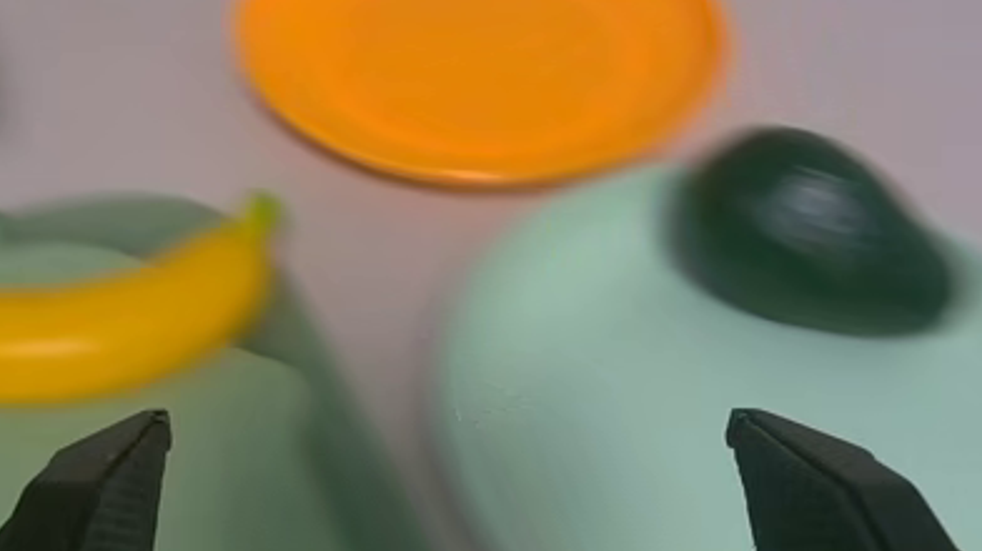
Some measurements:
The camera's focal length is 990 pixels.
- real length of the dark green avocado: 8.4 cm.
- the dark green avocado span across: 5.6 cm.
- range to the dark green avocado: 29.7 cm.
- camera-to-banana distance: 29.3 cm.
